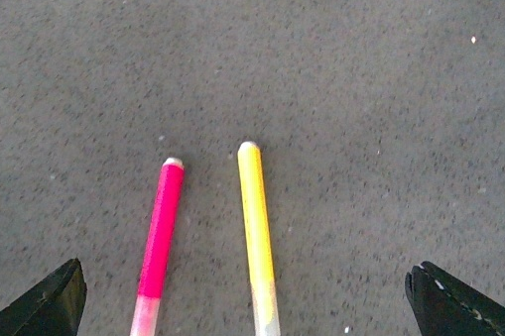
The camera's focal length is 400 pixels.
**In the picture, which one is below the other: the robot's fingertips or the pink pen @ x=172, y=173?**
In the picture, the robot's fingertips are below the pink pen @ x=172, y=173.

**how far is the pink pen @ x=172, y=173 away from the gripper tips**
It's 7 inches.

